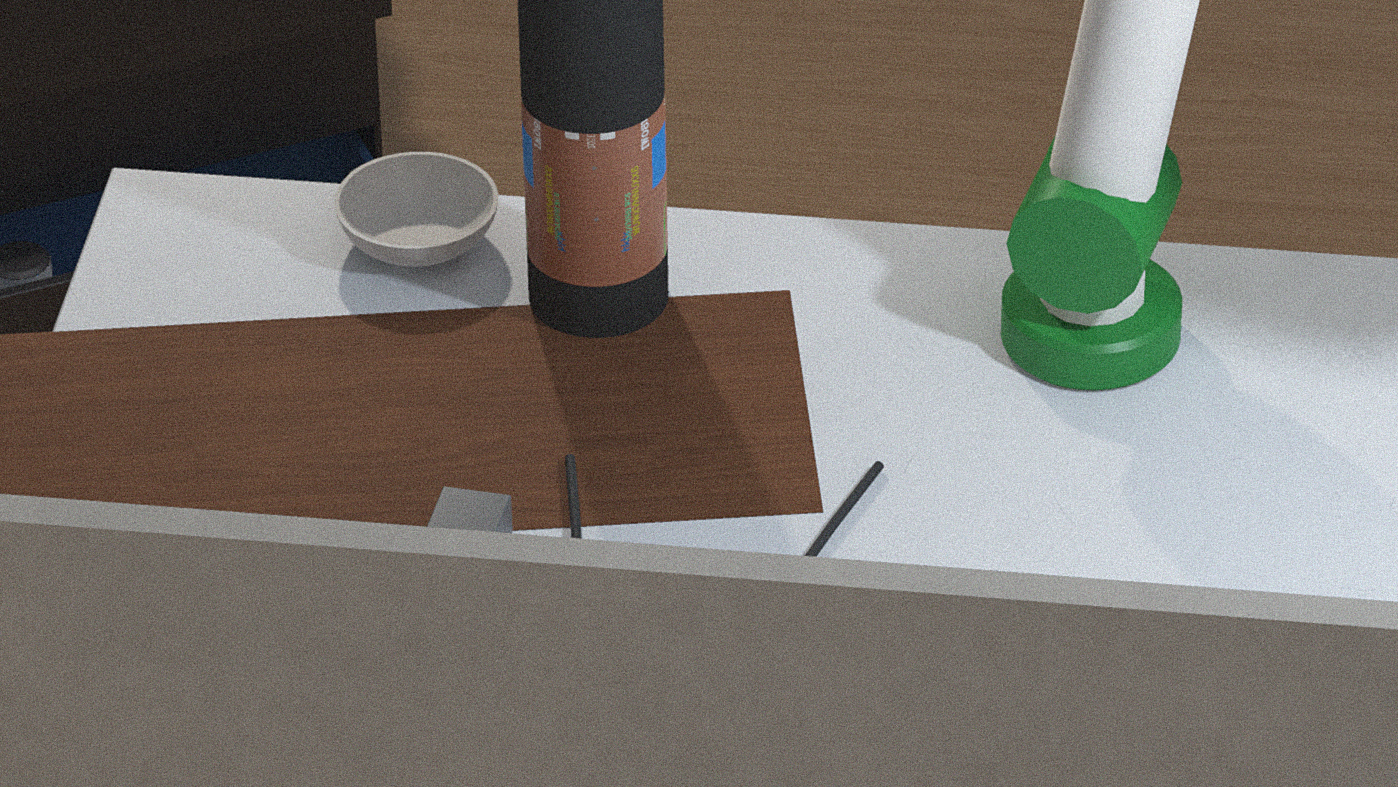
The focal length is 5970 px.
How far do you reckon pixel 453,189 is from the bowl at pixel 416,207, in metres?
0.03 meters.

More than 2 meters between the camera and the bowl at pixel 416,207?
Yes.

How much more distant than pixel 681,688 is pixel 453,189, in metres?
0.98 meters.

